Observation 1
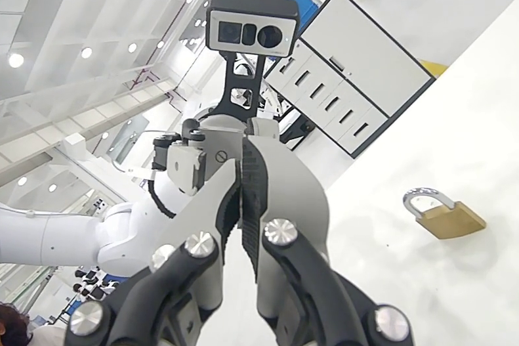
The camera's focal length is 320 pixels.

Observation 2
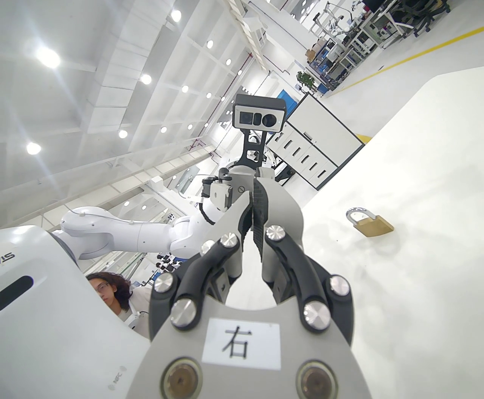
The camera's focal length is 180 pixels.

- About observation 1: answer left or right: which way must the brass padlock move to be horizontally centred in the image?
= left
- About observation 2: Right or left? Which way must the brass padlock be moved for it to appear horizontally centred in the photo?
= left
